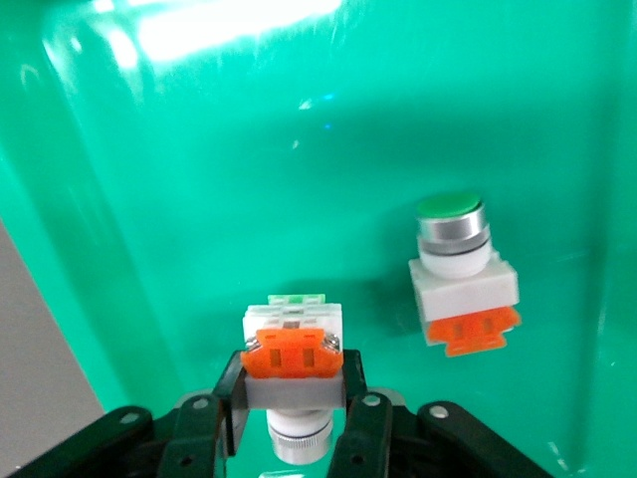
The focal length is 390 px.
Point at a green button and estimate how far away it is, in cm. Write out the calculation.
Position in the image: (441, 206)
Opposite edges: (417, 208), (479, 202)
Apparent size = √((479 − 417)² + (208 − 202)²) = 62 px
Actual size ≈ 2.4 cm
Distance from the camera = focal length × actual size / apparent size = 390 × 2.4 / 62 = 15.1 cm
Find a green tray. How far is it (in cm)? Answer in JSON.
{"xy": [209, 156], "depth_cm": 16.1}
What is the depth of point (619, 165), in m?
0.153
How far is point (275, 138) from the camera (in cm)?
15.7
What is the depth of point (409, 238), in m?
0.172
